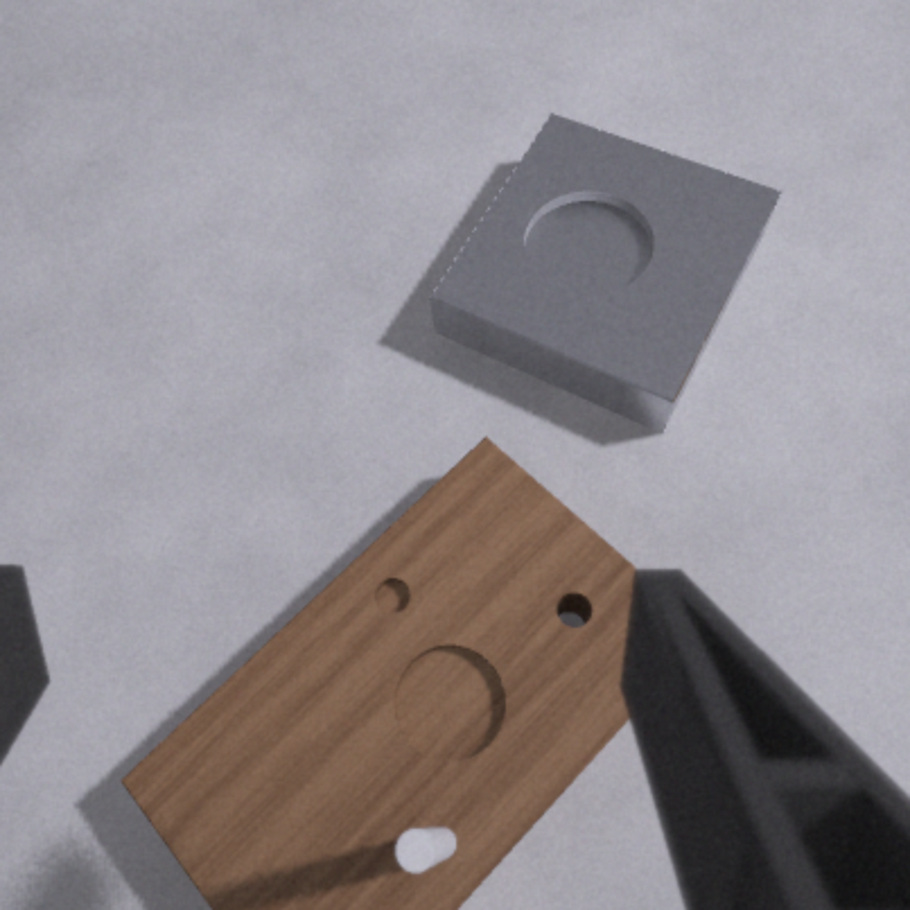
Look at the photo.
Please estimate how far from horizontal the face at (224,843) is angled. 0 deg
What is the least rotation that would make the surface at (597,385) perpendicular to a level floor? 0 deg
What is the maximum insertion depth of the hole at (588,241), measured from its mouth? 0.4 centimeters
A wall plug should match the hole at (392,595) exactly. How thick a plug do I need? 0.8 centimeters
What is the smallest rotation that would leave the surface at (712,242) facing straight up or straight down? 0 deg
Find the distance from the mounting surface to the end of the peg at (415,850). 4.7 centimeters
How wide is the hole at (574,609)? 0.7 centimeters
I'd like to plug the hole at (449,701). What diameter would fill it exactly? 2.3 centimeters
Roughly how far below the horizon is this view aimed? 67 deg
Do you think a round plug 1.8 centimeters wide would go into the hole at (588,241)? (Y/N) Y
